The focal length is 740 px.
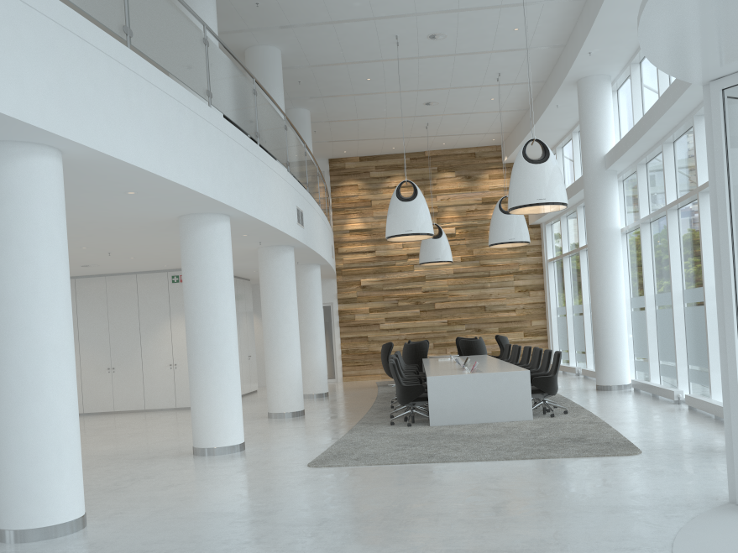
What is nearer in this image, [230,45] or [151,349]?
[230,45]

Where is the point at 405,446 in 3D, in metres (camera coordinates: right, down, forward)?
(0.45, 2.09, 9.04)

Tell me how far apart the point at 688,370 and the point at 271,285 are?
7234mm

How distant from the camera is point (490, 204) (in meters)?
22.1

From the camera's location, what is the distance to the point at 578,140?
61.0ft

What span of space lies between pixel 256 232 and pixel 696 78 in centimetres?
756

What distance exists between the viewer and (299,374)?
13.5 m

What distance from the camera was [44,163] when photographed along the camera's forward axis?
19.9 ft

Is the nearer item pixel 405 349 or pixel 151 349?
pixel 151 349

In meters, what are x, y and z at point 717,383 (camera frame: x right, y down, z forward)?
(4.94, 1.52, 10.32)

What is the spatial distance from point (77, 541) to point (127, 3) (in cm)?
481

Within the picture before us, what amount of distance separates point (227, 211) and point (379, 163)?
1331cm

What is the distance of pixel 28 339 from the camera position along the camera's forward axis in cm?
582

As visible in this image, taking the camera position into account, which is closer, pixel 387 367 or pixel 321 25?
pixel 321 25

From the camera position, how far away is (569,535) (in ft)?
15.9

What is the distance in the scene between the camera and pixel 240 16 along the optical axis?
12.5 meters

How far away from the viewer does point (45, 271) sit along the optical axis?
19.5ft

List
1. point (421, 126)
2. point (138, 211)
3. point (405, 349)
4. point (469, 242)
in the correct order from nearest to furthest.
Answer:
1. point (138, 211)
2. point (405, 349)
3. point (421, 126)
4. point (469, 242)

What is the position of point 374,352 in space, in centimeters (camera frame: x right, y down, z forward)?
(15, 228, 2215)

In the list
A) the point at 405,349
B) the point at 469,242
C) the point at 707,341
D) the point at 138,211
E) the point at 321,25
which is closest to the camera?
the point at 138,211

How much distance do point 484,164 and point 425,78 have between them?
663 centimetres

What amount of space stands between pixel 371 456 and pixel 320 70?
9214 mm

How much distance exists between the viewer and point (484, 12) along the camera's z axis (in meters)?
12.8
